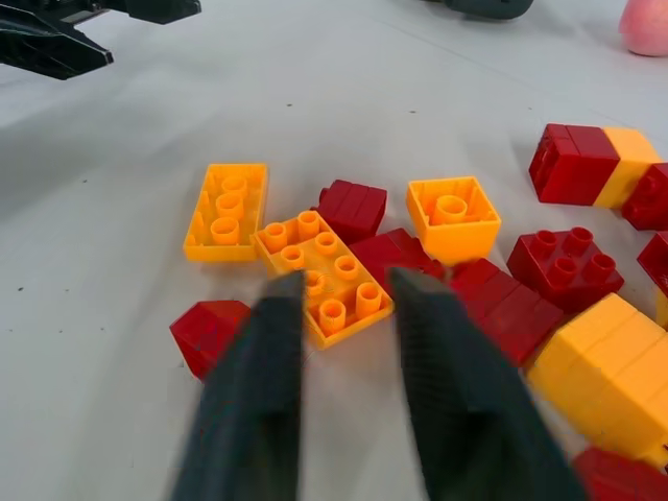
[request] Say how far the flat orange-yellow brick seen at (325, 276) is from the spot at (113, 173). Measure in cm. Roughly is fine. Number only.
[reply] 15
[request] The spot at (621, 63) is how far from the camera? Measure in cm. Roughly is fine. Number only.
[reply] 32
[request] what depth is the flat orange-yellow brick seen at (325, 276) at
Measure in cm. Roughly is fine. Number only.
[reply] 16
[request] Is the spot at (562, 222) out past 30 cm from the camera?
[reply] No
